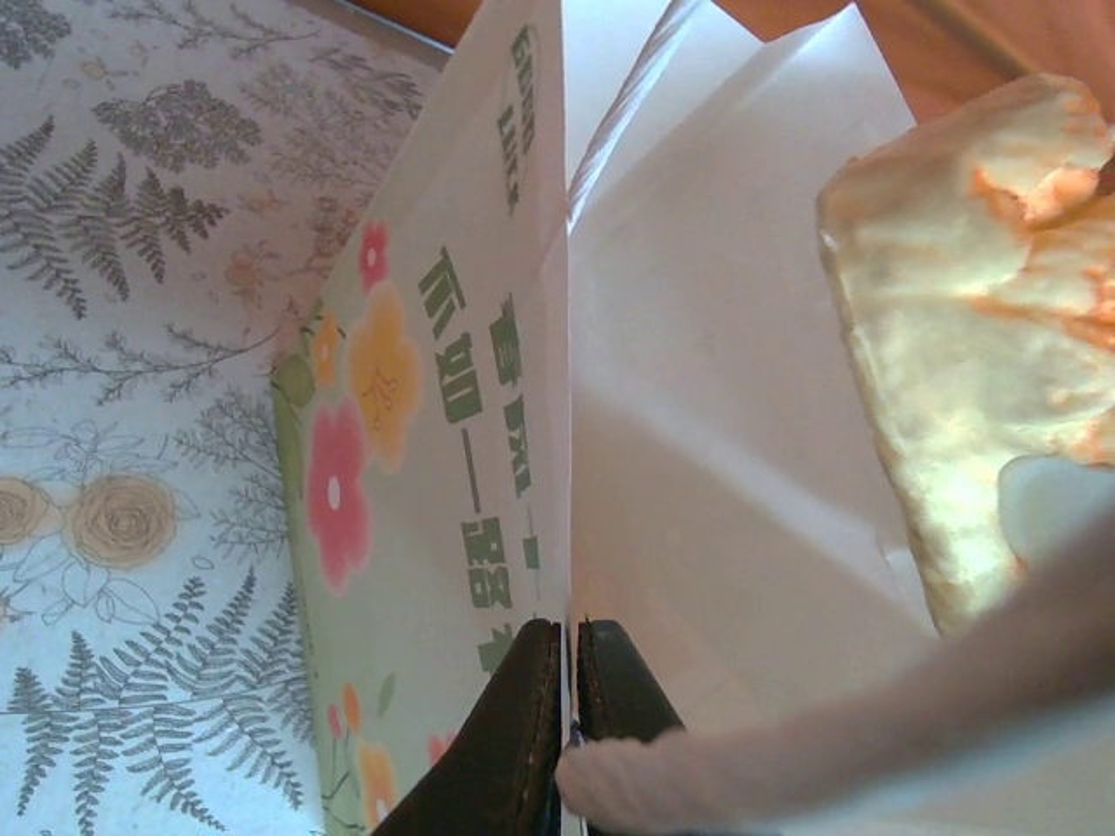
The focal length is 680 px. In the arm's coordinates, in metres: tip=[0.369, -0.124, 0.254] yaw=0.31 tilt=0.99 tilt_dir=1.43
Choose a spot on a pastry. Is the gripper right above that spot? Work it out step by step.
Pastry: at (959, 349)
Going straight down, the gripper lands at: (249, 682)
Error right in the picture ~ 0.050 m
Error up in the picture ~ 0.044 m
Picture right, in the arm's axes = (cos(yaw), sin(yaw)) = (cos(0.31), sin(0.31)) = (0.952, 0.305)
Picture up, in the arm's axes = (-sin(yaw), cos(yaw)) = (-0.305, 0.952)
Move = error right * picture right + error up * picture up = 0.050 * (0.952, 0.305) + 0.044 * (-0.305, 0.952) = (0.034, 0.057) m
Goal = tip + move = (0.369, -0.124) + (0.034, 0.057) = (0.403, -0.067) m
Length of the move = sqrt(0.034**2 + 0.057**2) = 0.066 m
Lined up (within 0.02 m)? 0.066 >= 0.02, so no
